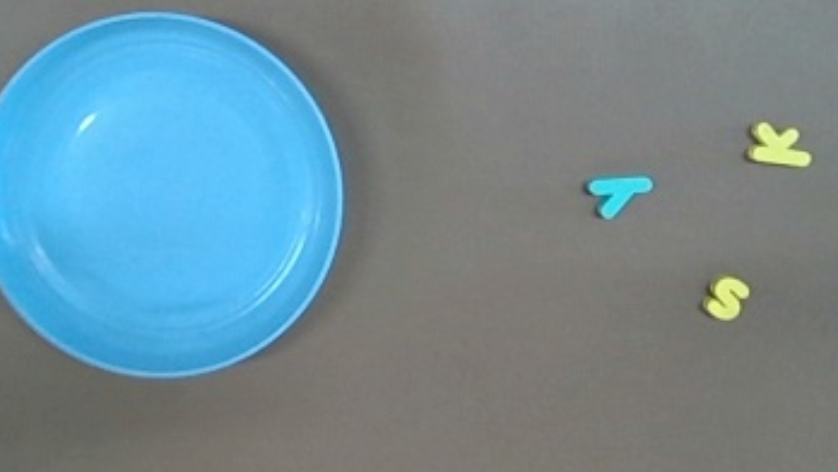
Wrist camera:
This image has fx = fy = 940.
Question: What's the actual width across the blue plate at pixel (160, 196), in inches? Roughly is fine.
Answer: 8in

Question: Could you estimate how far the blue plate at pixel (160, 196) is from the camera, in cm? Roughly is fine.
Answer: 52cm

